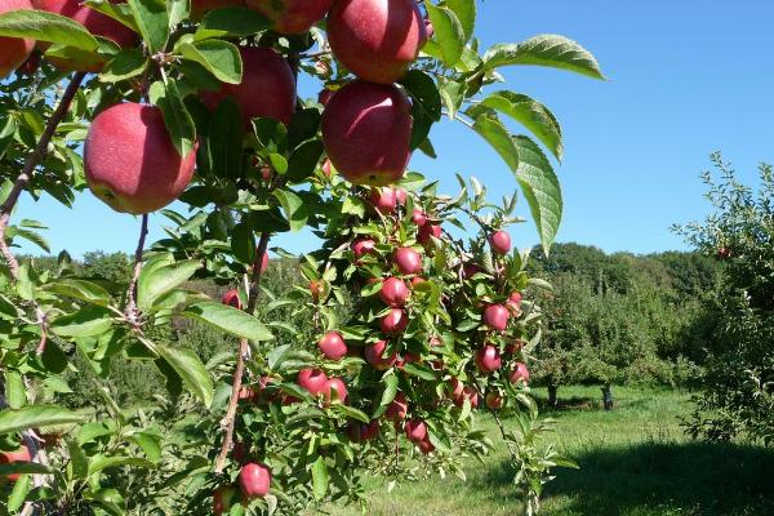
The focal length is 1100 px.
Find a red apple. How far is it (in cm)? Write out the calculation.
Position in the image: (134, 160)
Opposite edges: (101, 112), (167, 204)
Size in pixels = sqrt((167 - 101)**2 + (204 - 112)**2) = 113 px
Actual size ~ 7.9 cm
Depth = focal length * actual size / size in pixels = 1100 * 7.9 / 113 = 76.9 cm
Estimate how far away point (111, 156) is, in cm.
76.1
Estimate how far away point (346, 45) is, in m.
0.772
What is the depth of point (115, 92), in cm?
85.0
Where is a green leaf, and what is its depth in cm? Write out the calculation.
Position in the image: (545, 54)
Opposite edges: (486, 50), (595, 58)
Size in pixels = sqrt((595 - 486)**2 + (58 - 50)**2) = 109 px
Actual size ~ 7.8 cm
Depth = focal length * actual size / size in pixels = 1100 * 7.8 / 109 = 78.7 cm
